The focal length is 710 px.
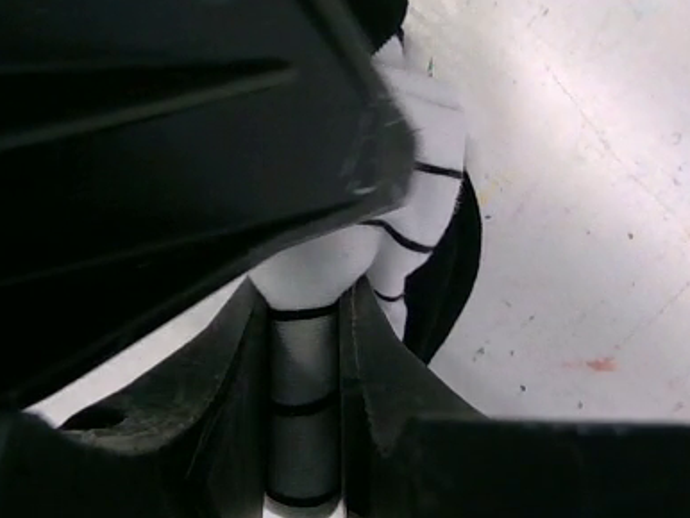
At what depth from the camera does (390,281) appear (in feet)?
0.46

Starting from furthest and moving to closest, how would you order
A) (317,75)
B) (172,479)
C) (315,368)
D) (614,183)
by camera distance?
1. (614,183)
2. (315,368)
3. (317,75)
4. (172,479)

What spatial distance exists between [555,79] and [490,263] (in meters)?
0.04

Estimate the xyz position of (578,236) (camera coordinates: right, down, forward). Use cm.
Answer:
(5.2, -0.5, 15.9)

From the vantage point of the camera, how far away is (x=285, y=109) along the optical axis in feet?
0.26

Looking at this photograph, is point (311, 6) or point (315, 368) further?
point (315, 368)

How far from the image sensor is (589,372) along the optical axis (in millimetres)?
164

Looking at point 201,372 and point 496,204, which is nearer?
point 201,372

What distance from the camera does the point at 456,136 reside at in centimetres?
14.6

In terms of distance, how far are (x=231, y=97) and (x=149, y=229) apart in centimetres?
1.6

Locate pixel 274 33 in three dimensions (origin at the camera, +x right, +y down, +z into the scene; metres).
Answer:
(-0.008, -0.024, 0.073)

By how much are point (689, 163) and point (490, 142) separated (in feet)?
0.14

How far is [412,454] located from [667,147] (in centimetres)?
14.0

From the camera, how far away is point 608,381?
0.539ft

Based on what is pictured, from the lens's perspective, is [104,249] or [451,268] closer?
[104,249]

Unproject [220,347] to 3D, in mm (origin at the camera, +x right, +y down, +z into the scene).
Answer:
(-18, 13, 102)

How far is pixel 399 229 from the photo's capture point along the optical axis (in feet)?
0.44

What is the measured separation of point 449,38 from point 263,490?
0.10 metres

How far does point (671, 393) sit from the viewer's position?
6.44 inches

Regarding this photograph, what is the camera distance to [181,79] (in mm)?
65

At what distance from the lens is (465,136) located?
152 mm

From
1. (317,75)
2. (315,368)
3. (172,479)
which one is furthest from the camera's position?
(315,368)

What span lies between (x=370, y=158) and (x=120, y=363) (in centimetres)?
10.6
